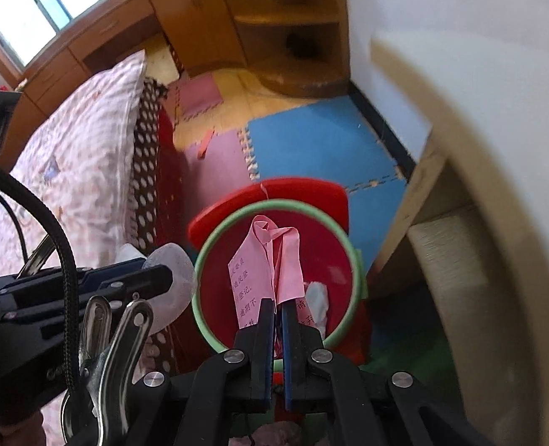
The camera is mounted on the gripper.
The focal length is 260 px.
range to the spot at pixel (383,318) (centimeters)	70.5
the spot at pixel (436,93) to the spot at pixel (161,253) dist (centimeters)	18.5
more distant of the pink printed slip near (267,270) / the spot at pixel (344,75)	spot at pixel (344,75)
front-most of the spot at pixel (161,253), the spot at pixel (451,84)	spot at pixel (451,84)
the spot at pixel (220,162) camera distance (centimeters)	112.8
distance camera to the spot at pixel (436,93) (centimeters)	8.7
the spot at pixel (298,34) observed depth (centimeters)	110.8
